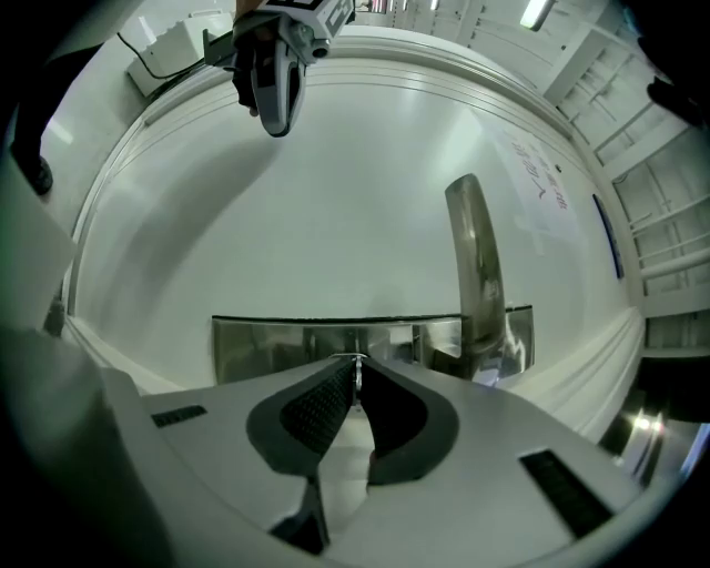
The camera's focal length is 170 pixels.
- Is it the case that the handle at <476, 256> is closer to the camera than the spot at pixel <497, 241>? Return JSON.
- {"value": true}
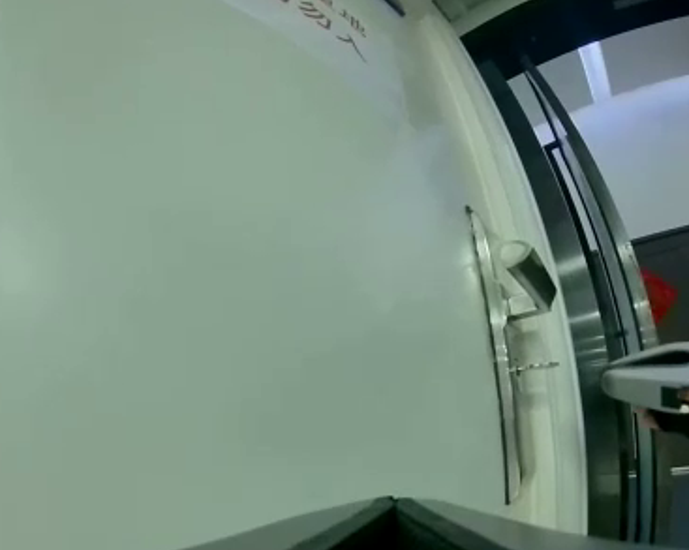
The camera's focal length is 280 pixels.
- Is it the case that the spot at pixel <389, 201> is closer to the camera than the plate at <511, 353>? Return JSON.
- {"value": true}
